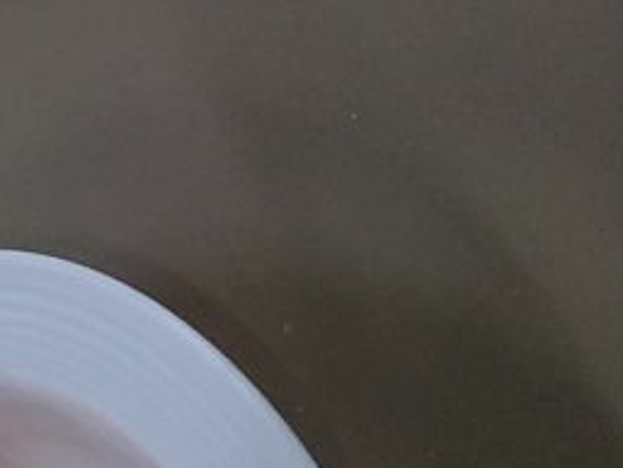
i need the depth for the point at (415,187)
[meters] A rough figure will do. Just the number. 0.24
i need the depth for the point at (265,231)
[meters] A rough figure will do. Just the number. 0.25
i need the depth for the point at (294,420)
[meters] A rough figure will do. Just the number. 0.25
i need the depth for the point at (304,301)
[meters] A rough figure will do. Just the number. 0.25
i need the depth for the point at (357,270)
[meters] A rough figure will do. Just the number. 0.24
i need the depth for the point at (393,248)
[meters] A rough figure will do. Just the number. 0.24
